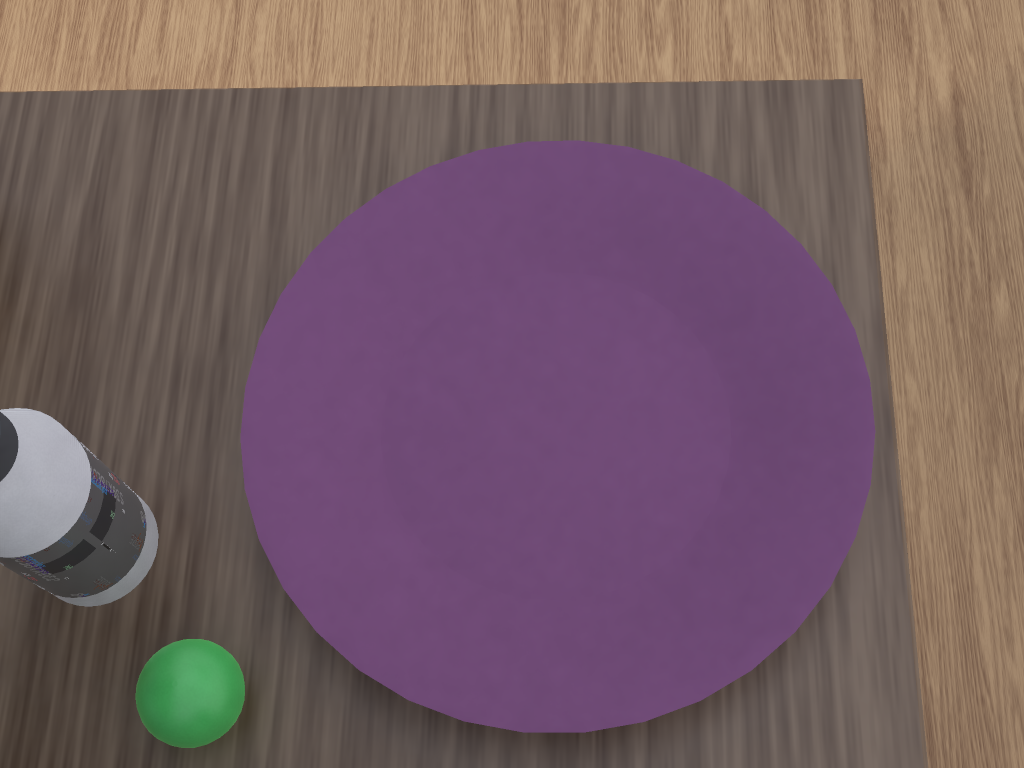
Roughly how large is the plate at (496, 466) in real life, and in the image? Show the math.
Real size: about 24.1 cm
Opposite edges: (278, 576), (837, 297)
Size in the image = sqrt((837 - 278)^2 + (576 - 297)^2) = 625 px
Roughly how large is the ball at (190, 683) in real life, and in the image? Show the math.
Real size: about 3.8 cm
Opposite edges: (190, 639), (190, 747)
Size in the image = 747 - 639 = 108 px
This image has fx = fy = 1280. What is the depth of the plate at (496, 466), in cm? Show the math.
Distance = focal length * real size / size in the image = 1280 * 24.1 / 625 = 49.4 cm
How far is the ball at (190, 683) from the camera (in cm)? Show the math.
Distance = focal length * real size / size in the image = 1280 * 3.8 / 108 = 45.0 cm
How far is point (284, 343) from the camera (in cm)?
51.6
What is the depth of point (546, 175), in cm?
54.1
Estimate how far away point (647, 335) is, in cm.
52.7
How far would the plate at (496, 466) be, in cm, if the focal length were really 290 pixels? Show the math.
Distance = focal length * real size / size in the image = 290 * 24.1 / 625 = 11.2 cm
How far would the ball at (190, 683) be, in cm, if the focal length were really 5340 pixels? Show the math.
Distance = focal length * real size / size in the image = 5340 * 3.8 / 108 = 187.9 cm
